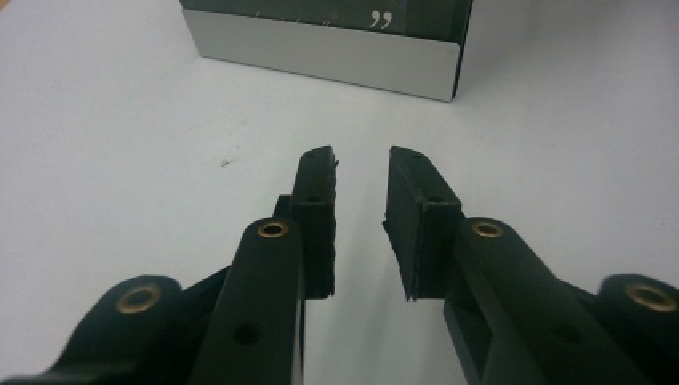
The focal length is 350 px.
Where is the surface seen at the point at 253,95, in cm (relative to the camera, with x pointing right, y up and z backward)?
(-4.8, 5.4, -19.4)

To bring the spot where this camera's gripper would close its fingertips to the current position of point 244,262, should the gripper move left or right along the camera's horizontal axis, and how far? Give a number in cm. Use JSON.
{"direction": "left", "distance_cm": 2.3}

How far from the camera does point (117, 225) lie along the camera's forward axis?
6.65 inches

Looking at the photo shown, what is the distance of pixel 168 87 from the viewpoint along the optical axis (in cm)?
21.2

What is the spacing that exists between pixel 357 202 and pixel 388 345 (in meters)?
0.058

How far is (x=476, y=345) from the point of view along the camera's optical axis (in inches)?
2.70

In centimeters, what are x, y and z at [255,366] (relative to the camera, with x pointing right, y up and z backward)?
(-1.1, -2.4, -4.7)

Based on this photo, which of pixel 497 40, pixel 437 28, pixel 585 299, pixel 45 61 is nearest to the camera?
pixel 585 299

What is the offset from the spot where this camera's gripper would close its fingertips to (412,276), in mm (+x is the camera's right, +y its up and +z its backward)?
(13, -25, 21)

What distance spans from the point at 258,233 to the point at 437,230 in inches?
1.60

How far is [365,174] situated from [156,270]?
10.2 cm

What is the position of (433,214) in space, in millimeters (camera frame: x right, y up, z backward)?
(21, -5, -79)

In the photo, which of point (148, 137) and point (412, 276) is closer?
point (412, 276)

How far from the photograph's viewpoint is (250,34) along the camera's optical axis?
7.52 inches

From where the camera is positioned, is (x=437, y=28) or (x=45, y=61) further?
(x=45, y=61)

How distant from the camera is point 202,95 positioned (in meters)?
0.203

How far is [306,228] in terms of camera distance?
3.19 inches

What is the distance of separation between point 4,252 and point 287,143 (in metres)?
0.153

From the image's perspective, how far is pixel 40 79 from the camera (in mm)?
243

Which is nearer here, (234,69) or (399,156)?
(399,156)

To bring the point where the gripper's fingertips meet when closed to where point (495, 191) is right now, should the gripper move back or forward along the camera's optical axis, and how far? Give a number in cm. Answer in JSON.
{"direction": "forward", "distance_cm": 3.3}

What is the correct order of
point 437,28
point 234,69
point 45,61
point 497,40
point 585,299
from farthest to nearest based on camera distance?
point 45,61
point 234,69
point 497,40
point 437,28
point 585,299

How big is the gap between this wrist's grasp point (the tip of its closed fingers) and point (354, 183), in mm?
47

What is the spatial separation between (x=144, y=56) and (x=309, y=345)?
0.714 feet

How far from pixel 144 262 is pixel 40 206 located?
0.082 m

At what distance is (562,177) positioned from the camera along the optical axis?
0.138 m

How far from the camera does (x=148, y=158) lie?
0.612 feet
